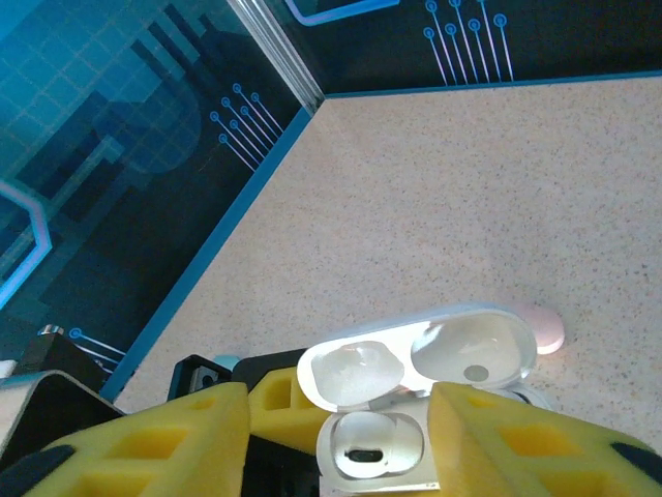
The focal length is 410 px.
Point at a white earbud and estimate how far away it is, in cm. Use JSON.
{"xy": [373, 444], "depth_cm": 10.2}
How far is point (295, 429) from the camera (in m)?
0.121
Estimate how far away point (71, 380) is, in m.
0.101
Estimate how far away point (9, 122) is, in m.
0.552
